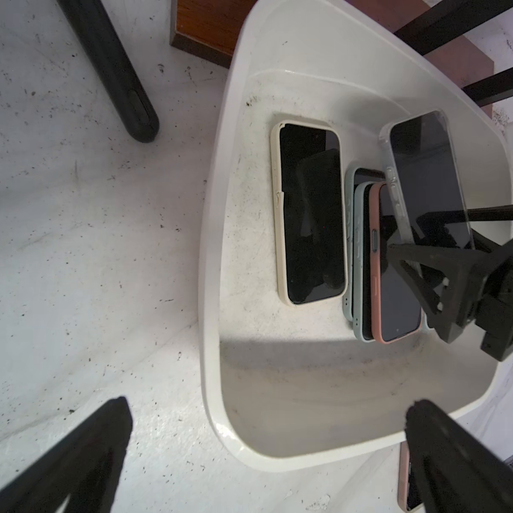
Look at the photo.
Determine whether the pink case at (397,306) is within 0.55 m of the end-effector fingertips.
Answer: yes
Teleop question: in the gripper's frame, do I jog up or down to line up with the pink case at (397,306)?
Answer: down
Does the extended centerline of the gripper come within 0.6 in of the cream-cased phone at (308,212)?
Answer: no
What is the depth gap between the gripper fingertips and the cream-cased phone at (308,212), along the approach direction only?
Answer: about 18.7 cm
